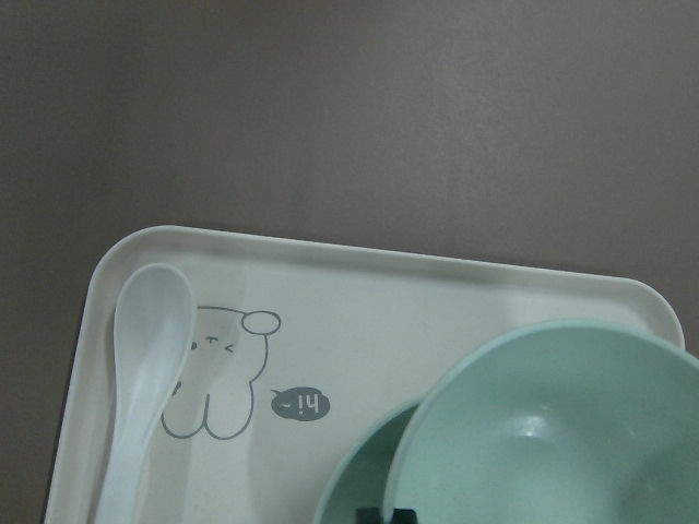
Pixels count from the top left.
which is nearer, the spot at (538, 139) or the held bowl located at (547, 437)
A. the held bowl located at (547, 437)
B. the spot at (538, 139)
A.
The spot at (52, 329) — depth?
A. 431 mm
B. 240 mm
B.
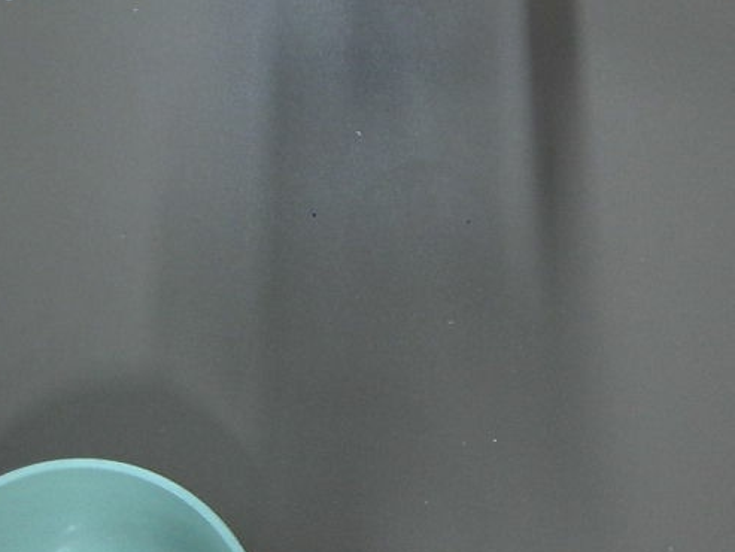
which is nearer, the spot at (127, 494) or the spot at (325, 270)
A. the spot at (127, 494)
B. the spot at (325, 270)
A.
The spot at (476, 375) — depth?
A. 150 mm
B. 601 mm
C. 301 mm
C.
